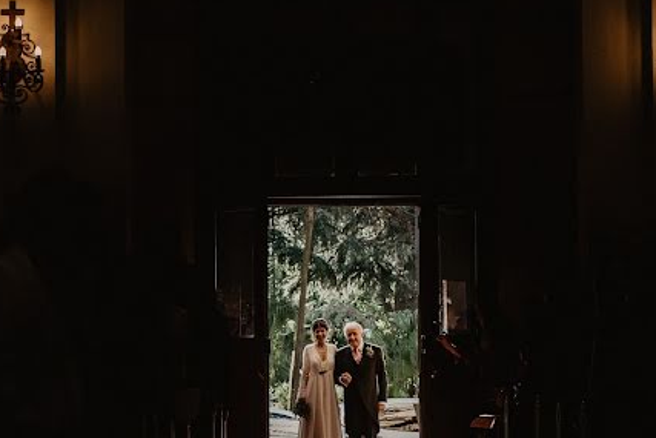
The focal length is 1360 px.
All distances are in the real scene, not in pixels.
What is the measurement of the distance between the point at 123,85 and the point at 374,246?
36.9 feet

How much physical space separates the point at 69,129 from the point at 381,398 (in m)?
4.85

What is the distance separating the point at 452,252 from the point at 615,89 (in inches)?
101

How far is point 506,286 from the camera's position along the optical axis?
9949mm

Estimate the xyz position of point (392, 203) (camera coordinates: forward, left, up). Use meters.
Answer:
(10.87, -0.51, 0.12)

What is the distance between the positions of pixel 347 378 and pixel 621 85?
4.74 m

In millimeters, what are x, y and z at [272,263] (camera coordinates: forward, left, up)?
(19646, 796, -644)

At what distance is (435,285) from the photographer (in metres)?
10.6

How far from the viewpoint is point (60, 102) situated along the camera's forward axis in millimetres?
8145

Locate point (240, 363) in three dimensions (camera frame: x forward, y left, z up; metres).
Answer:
(10.40, 0.67, -1.10)

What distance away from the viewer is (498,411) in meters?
8.22

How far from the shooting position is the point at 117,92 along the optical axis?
834 centimetres

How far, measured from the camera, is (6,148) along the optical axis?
8.02 m

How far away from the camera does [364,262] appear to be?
19.4 metres

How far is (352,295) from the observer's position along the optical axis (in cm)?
1956

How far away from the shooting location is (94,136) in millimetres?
8279

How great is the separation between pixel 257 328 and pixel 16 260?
695 cm

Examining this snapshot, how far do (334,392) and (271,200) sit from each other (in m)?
2.48
